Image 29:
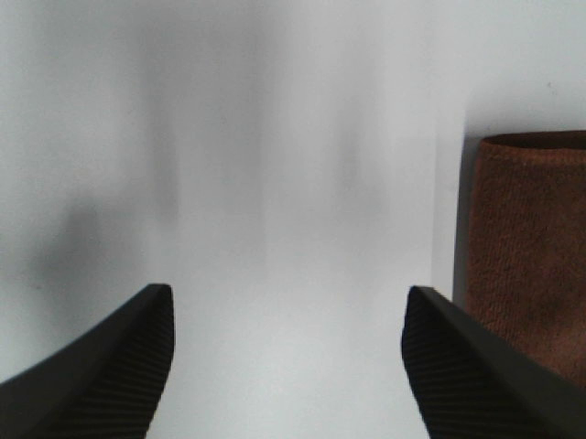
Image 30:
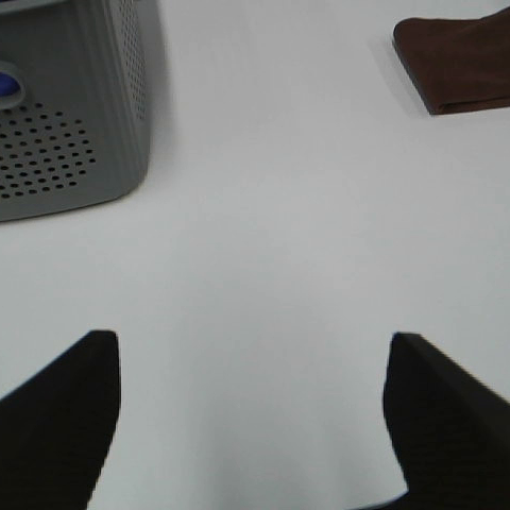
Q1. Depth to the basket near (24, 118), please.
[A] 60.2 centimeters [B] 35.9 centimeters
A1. [B]

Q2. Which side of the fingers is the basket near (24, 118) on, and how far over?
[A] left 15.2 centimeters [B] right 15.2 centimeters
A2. [A]

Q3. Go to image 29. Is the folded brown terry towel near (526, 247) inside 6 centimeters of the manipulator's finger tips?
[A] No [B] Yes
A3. [A]

